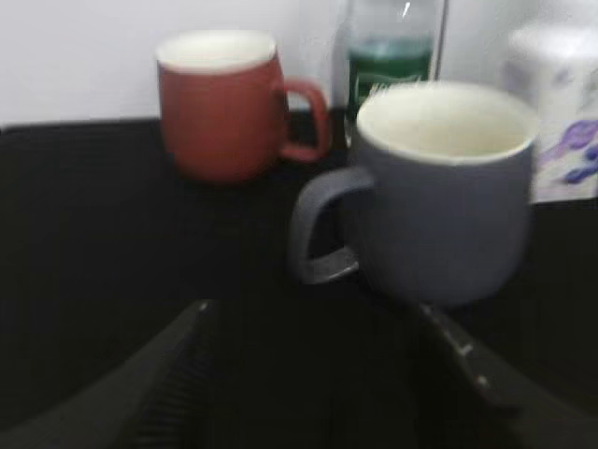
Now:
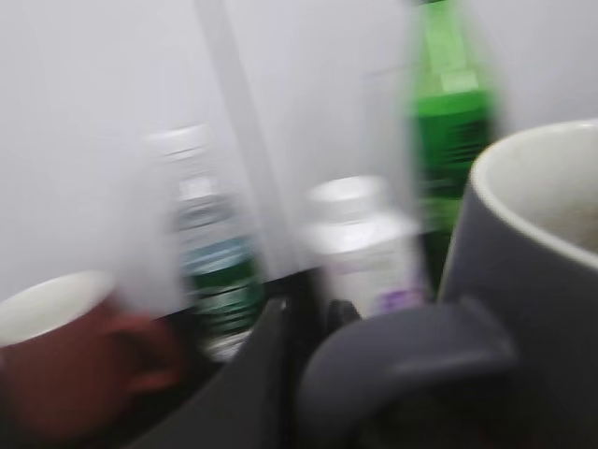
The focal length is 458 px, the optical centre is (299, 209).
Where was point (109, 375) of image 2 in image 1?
[265, 132]
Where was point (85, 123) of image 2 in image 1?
out of view
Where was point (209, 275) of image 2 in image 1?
[384, 60]
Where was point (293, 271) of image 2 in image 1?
hidden
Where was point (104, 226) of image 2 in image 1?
out of view
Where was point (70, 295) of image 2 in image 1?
[233, 47]
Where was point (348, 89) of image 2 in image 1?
out of view
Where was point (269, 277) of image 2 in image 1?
hidden
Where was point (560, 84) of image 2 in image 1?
out of view
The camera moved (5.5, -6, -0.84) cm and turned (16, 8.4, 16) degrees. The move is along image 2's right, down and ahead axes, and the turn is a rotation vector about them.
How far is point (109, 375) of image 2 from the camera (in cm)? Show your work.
Same point in image 1: (265, 132)
Lens distortion: small
Without the rotation = (265, 132) rotated by (-16, -8.4, -16) degrees = (195, 281)
Parallax in y = 281 - 375 = -94 px
Pixels from centre = 281 - 209 = 72 px
Depth = (focal length · move down - pixels from centre · move ahead) / parallax = (458 · (-6) - 72 · (-0.84)) / (-94) = (-2748 - (-60.48)) / (-94) = -2687.52 / (-94) = 28.6 cm
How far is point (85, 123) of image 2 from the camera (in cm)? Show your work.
Same point in image 1: out of view, so can't triangulate
Estimated depth ≈ 34.7 cm
